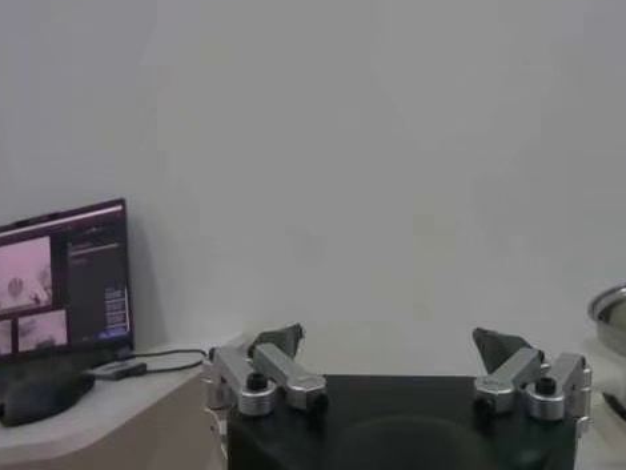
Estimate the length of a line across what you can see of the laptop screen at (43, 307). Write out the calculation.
Actual span ≈ 24.9 cm
Edges: (29, 218), (51, 356)
Span in pixels = √((51 - 29)² + (356 - 218)²) = 140 px
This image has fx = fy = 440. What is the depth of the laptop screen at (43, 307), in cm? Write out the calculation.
Distance from the camera = focal length · actual span / span in pixels = 440 · 24.9 / 140 = 78.3 cm
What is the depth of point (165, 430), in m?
0.490
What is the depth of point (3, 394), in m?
0.539
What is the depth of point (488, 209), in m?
0.652
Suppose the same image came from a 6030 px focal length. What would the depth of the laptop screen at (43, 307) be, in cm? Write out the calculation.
Distance from the camera = focal length · actual span / span in pixels = 6030 · 24.9 / 140 = 1072.5 cm
